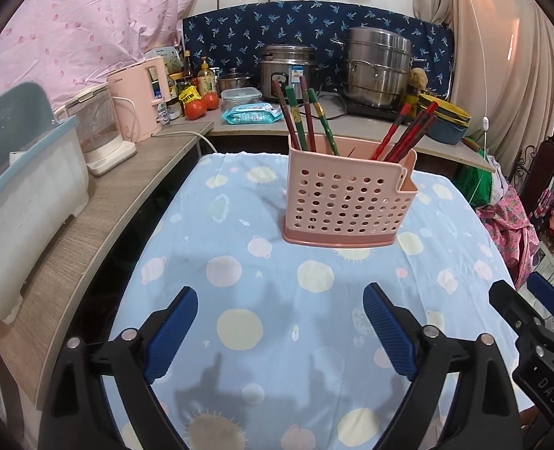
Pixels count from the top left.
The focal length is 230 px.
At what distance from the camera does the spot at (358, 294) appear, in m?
0.270

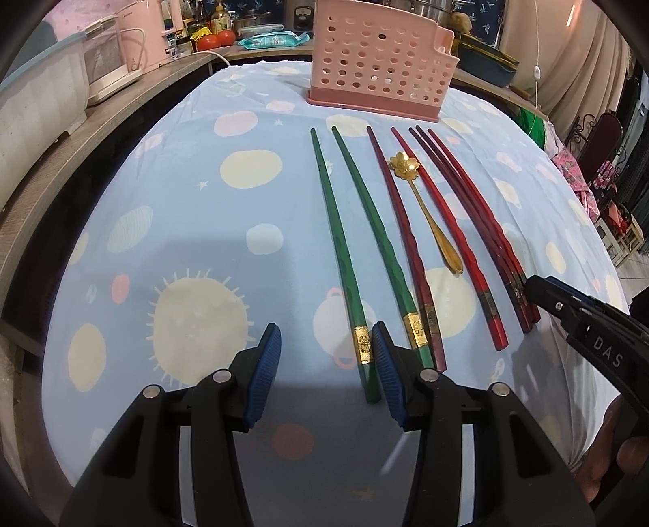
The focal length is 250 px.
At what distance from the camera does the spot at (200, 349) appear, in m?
0.114

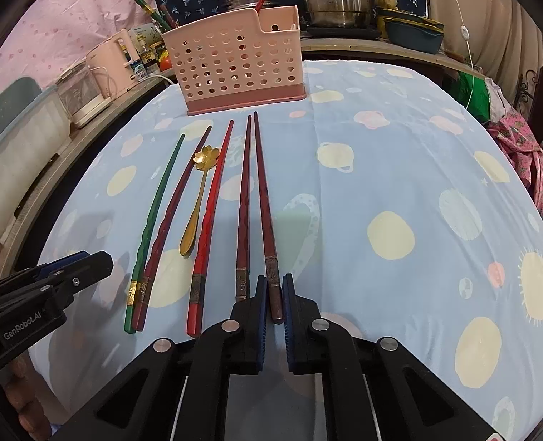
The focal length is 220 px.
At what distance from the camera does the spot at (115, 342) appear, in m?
0.114

